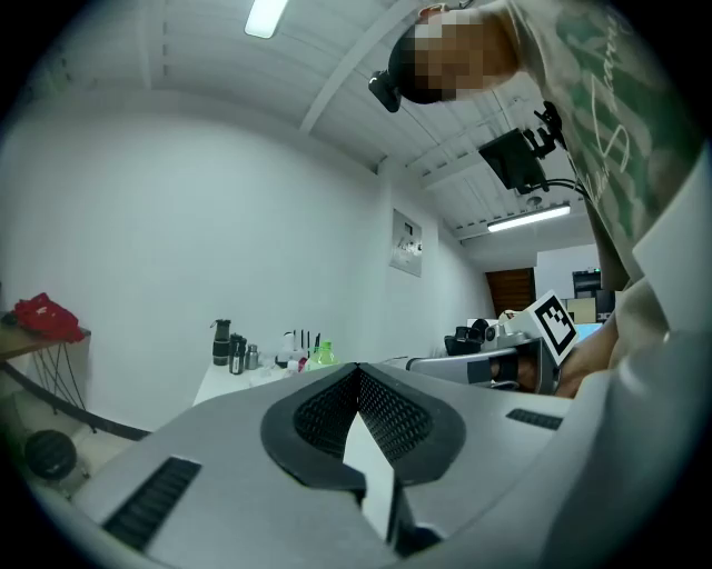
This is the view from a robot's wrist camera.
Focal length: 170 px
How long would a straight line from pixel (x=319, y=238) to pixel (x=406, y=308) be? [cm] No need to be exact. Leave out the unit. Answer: 98
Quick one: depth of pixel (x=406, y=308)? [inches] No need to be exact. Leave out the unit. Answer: 60
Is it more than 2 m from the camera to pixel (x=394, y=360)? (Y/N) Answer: N
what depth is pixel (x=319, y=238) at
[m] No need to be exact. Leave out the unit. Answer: 1.29
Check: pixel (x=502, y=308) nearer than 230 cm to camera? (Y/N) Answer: N
